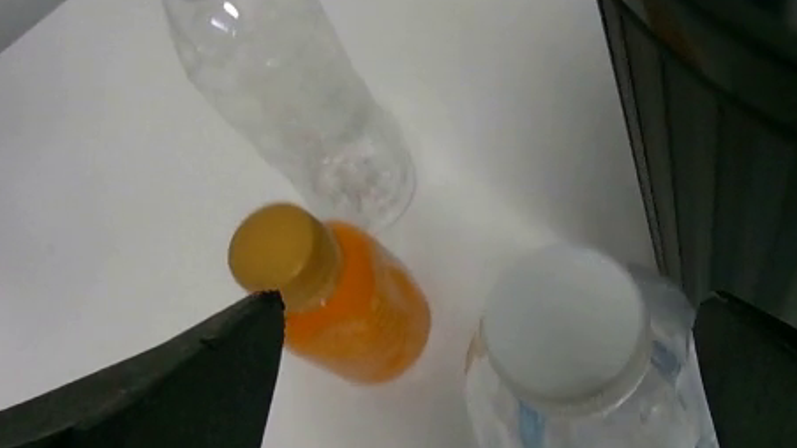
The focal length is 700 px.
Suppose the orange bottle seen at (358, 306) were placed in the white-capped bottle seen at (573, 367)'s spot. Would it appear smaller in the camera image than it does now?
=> no
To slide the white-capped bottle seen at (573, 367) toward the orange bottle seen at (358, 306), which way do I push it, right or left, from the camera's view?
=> left
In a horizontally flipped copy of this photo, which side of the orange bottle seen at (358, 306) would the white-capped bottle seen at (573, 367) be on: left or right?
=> left
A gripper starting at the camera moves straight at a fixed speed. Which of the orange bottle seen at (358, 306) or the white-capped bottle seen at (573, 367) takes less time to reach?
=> the white-capped bottle
